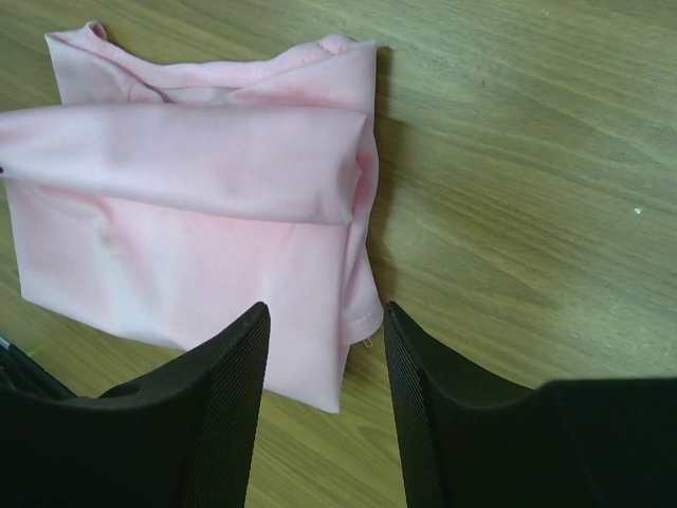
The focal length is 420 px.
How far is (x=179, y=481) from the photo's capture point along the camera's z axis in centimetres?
6.9

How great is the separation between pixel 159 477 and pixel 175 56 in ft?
0.827

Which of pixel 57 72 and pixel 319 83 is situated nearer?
pixel 319 83

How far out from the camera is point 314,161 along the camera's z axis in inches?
7.21

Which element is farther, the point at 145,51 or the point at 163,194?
the point at 145,51

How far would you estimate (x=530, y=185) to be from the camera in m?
0.186

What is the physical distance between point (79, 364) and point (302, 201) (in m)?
0.353

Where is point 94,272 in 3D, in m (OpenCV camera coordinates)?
(-0.164, 0.011, 0.273)

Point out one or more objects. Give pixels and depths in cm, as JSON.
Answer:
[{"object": "pink t-shirt", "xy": [190, 169], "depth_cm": 19.6}]

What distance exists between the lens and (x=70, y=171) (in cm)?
21.1

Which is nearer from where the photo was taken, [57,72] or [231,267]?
[231,267]

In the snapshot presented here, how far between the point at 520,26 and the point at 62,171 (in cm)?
22.8

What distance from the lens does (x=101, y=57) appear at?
257 millimetres

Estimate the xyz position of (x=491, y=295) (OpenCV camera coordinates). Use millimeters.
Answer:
(75, 20, 208)

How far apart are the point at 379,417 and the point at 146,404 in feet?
0.728

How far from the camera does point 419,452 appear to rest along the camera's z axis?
0.085 meters

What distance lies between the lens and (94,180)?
0.209 m

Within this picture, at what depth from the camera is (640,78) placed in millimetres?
158
